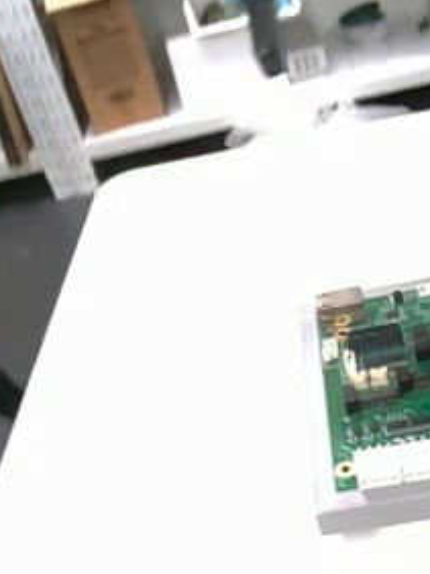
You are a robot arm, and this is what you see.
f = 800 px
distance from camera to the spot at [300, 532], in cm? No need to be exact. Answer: Maybe 51 cm.
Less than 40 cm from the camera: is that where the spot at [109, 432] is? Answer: no
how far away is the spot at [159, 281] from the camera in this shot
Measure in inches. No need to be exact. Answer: That's 33 in.
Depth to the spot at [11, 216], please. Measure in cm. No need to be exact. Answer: The depth is 302 cm.
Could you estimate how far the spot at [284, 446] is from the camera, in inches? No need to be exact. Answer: Looks like 23 in.
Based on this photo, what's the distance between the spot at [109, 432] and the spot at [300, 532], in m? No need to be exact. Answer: 0.20 m or so.
